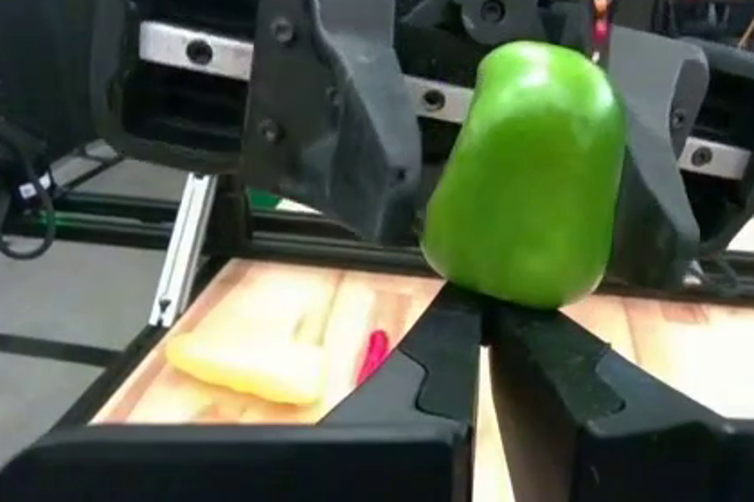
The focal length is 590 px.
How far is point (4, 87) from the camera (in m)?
0.554
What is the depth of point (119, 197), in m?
0.642
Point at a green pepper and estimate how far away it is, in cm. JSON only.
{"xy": [522, 202], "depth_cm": 8.8}
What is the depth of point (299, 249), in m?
0.566
